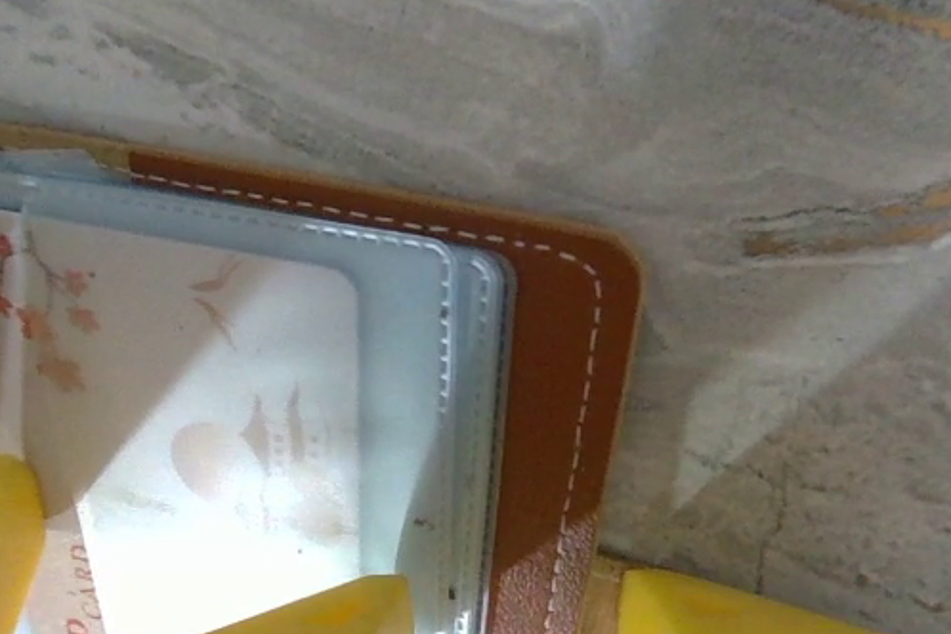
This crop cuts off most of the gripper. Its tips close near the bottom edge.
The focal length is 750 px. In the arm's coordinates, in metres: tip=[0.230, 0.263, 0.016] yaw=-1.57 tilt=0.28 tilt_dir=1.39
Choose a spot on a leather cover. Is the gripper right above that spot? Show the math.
Leather cover: at (577, 275)
Spot straight below the gripper: (526, 596)
Gap right in the image: about 0.006 m
Gap up in the image: about 0.044 m
Image right, in the arm's axes = (cos(yaw), sin(yaw)) = (cos(-1.57), sin(-1.57)) = (0.001, -1.000)
Image up, in the arm's axes = (-sin(yaw), cos(yaw)) = (1.000, 0.001)
Move = gap right * image right + gap up * image up = 0.006 * (0.001, -1.000) + 0.044 * (1.000, 0.001) = (0.044, -0.006) m
Target = tip + move = (0.230, 0.263) + (0.044, -0.006) = (0.274, 0.257) m
Length of the move = sqrt(0.044^2 + (-0.006)^2) = 0.044 m
Lined up (within 0.02 m)? 0.044 >= 0.02, so no
